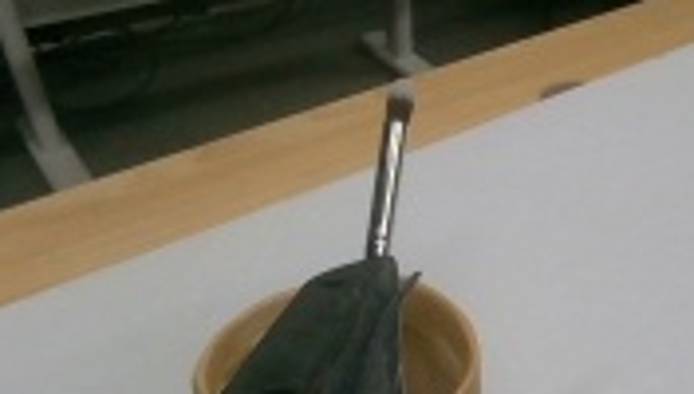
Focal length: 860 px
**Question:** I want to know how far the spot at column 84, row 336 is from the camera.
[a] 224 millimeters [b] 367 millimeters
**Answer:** b

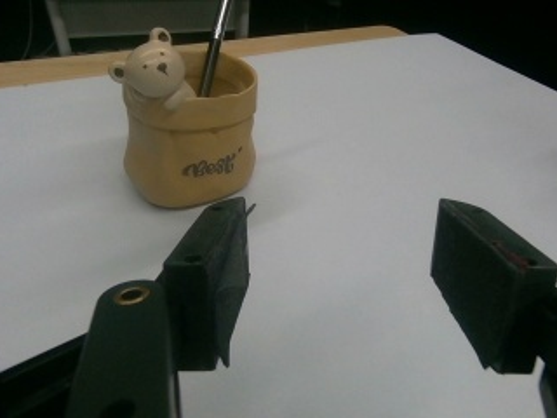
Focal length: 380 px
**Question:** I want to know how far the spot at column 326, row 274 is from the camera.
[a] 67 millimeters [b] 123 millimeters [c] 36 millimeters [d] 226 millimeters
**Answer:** d

